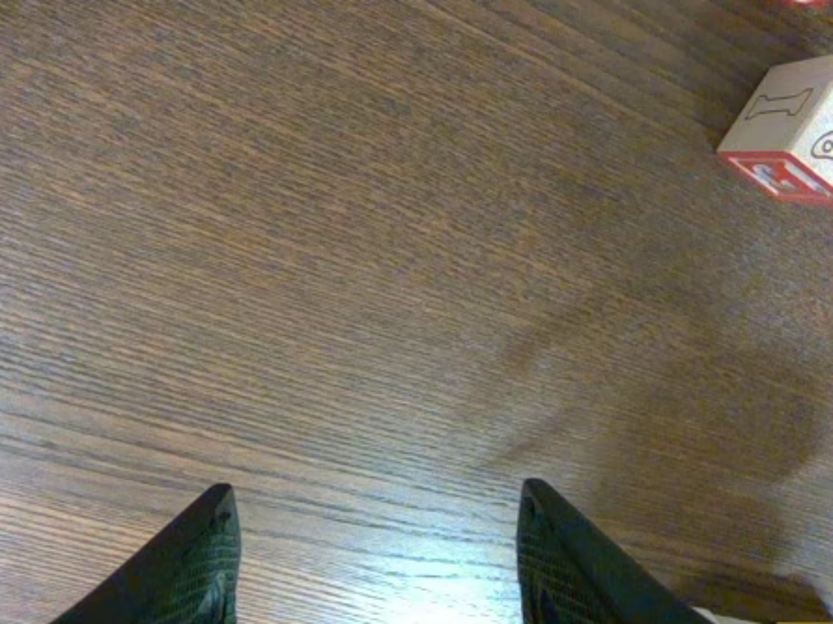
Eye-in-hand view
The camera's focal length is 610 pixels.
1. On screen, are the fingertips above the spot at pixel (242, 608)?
yes
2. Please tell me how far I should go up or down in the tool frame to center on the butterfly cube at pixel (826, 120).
4.5 centimetres up
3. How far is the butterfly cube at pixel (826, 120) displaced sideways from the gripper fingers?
12.0 centimetres to the right
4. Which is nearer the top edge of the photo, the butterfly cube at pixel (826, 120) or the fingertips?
the butterfly cube at pixel (826, 120)
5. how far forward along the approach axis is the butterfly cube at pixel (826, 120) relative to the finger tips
roughly 9.6 centimetres
